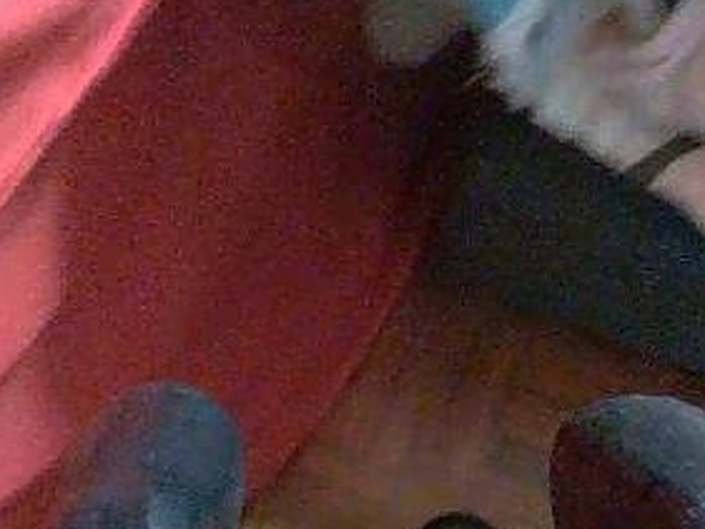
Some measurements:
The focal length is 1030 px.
[request] The wooden floor at (372, 462) closer than 1.7 meters to the lens? Answer yes or no.
[reply] Yes.
[request] Check which of the spot at (520, 71) and the spot at (510, 500) is farther from the camera.
[reply] spot at (510, 500)
[request] For this image, determine the depth of the spot at (513, 462). Measure in metres. Number only.
[reply] 0.672
[request] Would you say the spot at (63, 344) or the spot at (206, 497) is farther from the camera?
[reply] spot at (63, 344)
[request] Depth to the spot at (568, 344), please. Measure in metres. Number only.
[reply] 0.692
[request] Estimate how far the spot at (648, 83) lies from the wooden floor at (372, 462) in the physical scene. Measure in metres. Number only.
[reply] 0.411
[request] Distance of the spot at (206, 497) relative to the spot at (513, 462) in metres? Number only.
[reply] 0.616
[request] Distance of the spot at (648, 83) from the lens in metres? Number only.
[reply] 0.317
